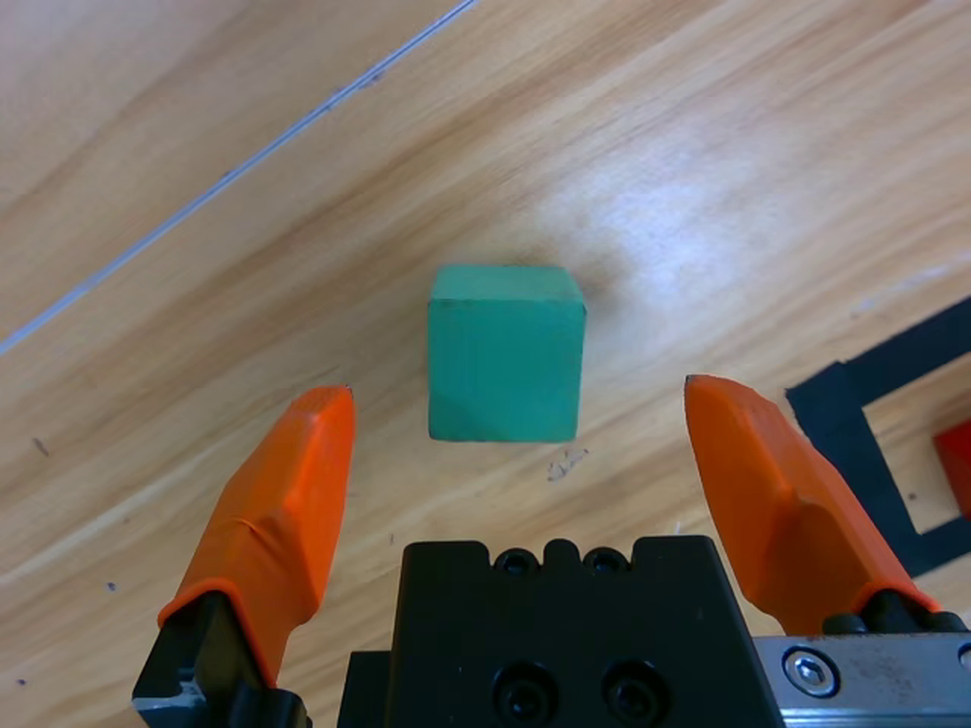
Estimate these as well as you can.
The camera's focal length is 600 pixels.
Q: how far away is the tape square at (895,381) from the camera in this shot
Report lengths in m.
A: 0.200 m.
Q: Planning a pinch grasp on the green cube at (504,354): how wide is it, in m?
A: 0.039 m.
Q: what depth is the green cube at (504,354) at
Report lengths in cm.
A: 15.4 cm.
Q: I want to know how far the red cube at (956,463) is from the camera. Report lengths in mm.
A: 204 mm.
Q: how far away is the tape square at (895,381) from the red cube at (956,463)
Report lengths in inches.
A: 1.5 in.
